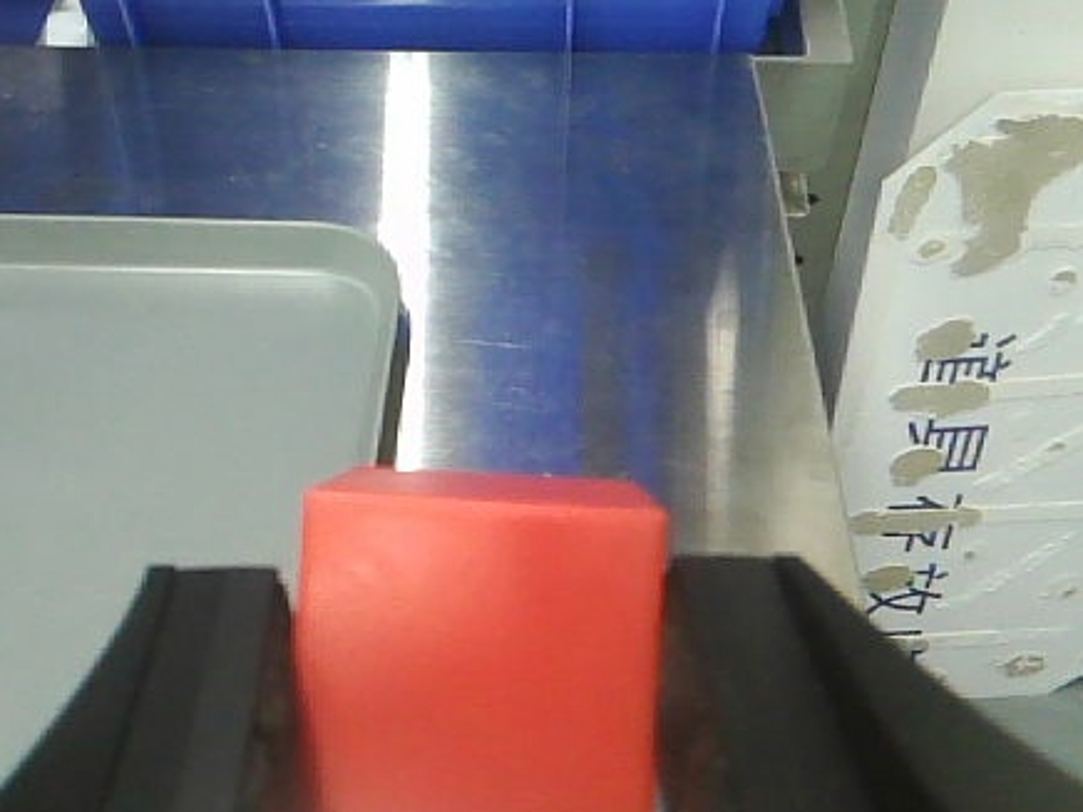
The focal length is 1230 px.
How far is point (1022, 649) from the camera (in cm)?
116.1
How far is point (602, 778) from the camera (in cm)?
10.5
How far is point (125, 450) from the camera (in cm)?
37.9
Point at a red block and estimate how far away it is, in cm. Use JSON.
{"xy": [480, 607], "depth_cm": 10.5}
